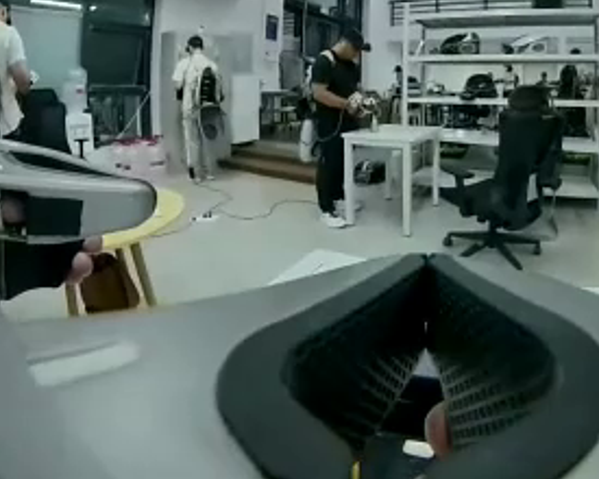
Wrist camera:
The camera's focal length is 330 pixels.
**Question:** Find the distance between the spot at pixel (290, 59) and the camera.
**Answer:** 5281 mm

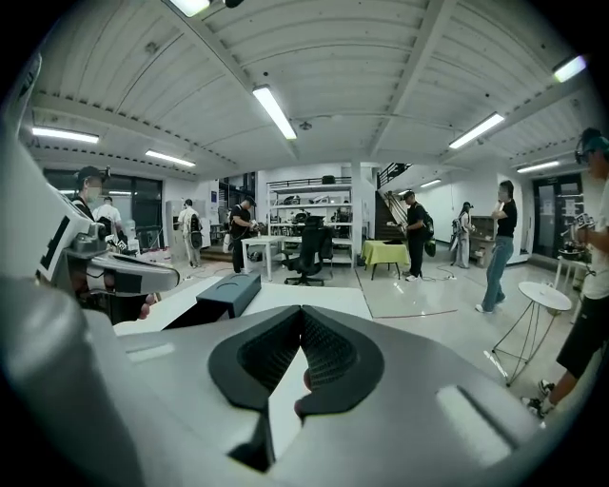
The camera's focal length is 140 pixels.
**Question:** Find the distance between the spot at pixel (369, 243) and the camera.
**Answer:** 2559 mm

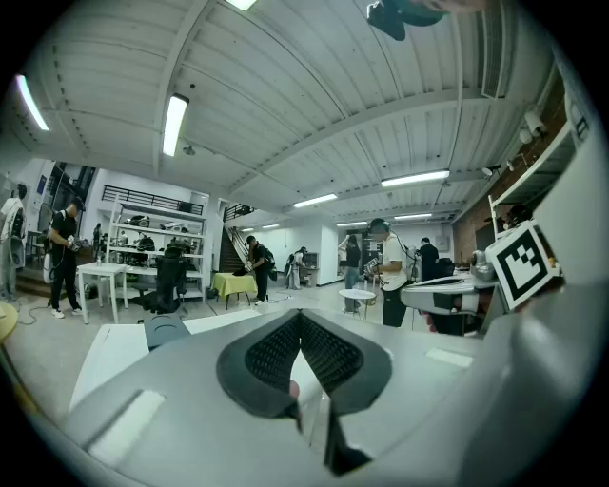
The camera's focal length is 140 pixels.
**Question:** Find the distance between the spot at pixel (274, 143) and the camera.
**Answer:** 2052 mm

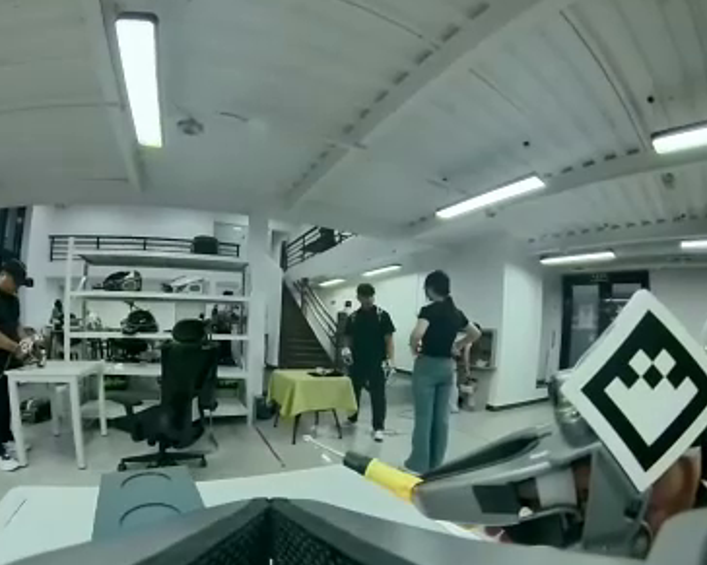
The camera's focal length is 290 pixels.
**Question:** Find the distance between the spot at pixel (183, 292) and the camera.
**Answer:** 2733 mm

